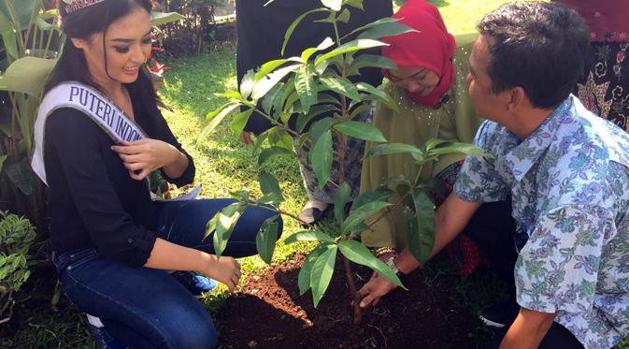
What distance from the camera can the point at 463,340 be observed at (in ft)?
6.25

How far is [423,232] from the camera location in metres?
1.58

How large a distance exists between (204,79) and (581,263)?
403 cm

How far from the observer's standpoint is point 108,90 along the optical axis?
72.9 inches

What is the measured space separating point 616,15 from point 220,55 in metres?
4.12

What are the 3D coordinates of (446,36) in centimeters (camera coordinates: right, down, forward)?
(46, -48, 199)

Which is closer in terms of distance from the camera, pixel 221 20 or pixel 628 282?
pixel 628 282

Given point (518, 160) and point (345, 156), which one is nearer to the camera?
point (518, 160)

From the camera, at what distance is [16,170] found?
1984 mm

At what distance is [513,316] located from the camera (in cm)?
190

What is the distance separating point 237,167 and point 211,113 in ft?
5.98

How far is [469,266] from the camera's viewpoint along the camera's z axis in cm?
216

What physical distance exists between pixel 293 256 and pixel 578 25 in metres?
1.42

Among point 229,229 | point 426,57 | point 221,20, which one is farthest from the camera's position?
point 221,20

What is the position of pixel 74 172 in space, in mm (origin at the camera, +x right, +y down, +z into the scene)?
(-694, -5, 1643)

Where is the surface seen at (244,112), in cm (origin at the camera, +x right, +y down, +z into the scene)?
(-19, -16, 151)

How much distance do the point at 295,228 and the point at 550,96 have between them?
4.86 ft

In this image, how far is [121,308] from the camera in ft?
5.60

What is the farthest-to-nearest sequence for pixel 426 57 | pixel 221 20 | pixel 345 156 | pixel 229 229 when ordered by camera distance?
pixel 221 20
pixel 345 156
pixel 426 57
pixel 229 229

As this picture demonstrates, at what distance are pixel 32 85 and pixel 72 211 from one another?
404 mm

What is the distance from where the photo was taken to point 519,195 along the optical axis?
1.68m

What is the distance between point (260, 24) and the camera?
2299 millimetres
